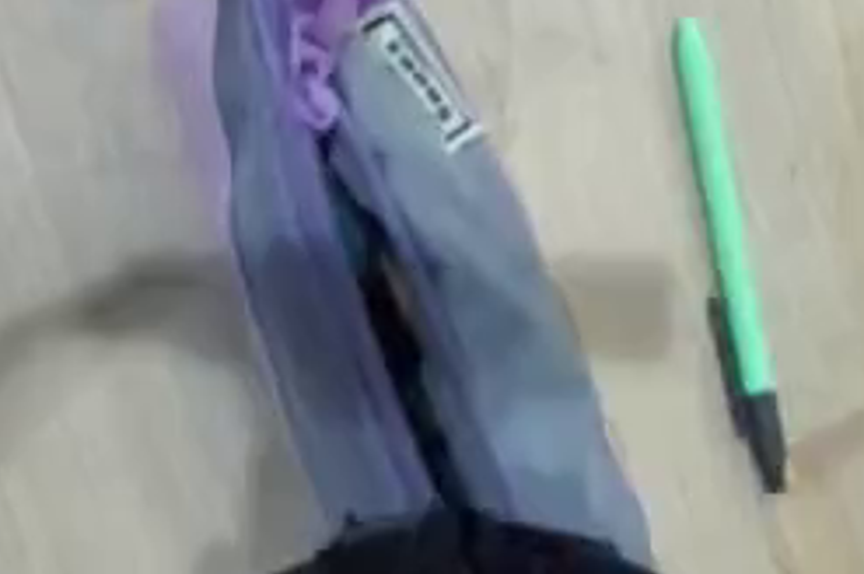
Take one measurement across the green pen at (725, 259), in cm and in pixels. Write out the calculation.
True size ≈ 14.4 cm
Edges: (679, 23), (770, 490)
Apparent size = sqrt((770 - 679)^2 + (490 - 23)^2) = 476 px
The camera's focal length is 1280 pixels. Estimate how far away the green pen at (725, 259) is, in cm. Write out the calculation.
Depth = focal length * true size / apparent size = 1280 * 14.4 / 476 = 38.7 cm
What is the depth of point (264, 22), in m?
0.28
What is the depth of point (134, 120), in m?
0.36
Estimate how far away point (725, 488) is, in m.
0.40
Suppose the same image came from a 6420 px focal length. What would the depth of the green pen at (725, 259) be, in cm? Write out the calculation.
Depth = focal length * true size / apparent size = 6420 * 14.4 / 476 = 194.2 cm
